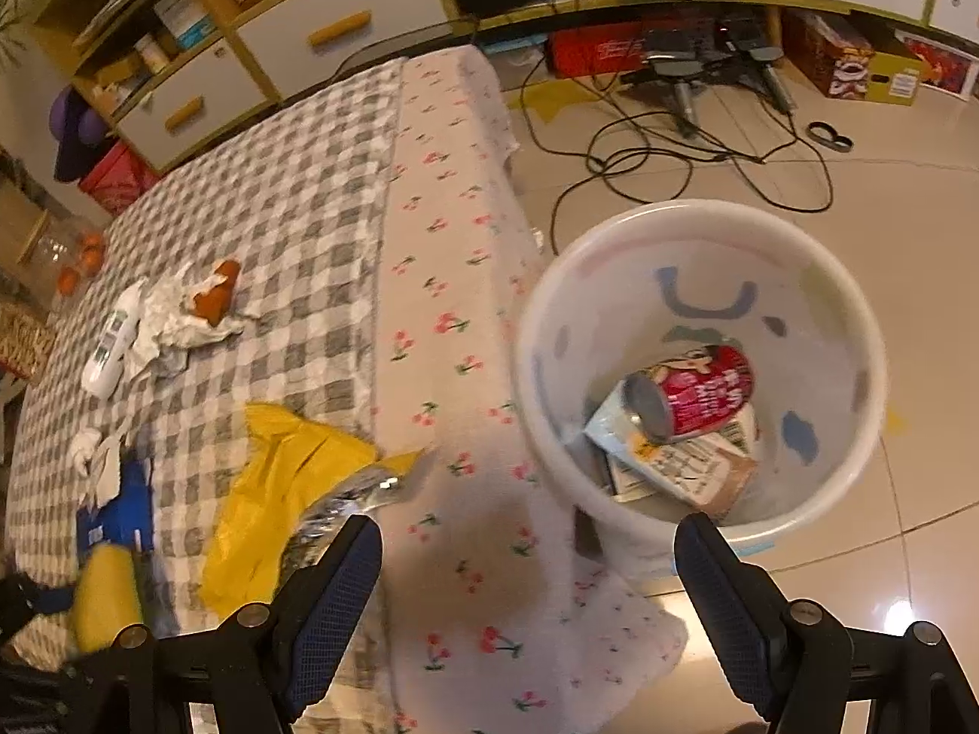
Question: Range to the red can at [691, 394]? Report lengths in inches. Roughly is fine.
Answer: 11 in

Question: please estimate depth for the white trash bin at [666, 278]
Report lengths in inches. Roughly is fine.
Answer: 11 in

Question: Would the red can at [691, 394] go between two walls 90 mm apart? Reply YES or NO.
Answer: YES

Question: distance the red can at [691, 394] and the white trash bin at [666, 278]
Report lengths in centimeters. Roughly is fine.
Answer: 8 cm

